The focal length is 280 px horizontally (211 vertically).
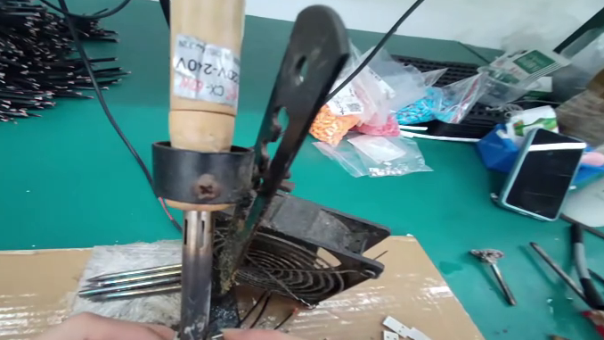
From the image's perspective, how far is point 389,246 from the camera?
1.039 feet

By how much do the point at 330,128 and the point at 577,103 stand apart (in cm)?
44.4

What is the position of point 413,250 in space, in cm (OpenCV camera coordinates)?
(11.9, 11.8, 32.0)

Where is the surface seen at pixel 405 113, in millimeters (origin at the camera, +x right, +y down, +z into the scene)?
(161, -116, 548)

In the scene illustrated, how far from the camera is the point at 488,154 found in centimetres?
53.9

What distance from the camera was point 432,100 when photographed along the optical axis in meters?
0.544

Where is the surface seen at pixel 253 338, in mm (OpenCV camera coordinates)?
(-22, 106, 115)

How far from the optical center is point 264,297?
213 millimetres

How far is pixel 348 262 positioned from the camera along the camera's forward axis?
6.34 inches

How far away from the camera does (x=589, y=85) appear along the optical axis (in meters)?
0.619

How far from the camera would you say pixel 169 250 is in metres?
0.181

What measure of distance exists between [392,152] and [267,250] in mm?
358

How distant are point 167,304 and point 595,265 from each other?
1.601 ft

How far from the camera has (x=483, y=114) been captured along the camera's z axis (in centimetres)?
59.7

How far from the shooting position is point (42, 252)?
192mm
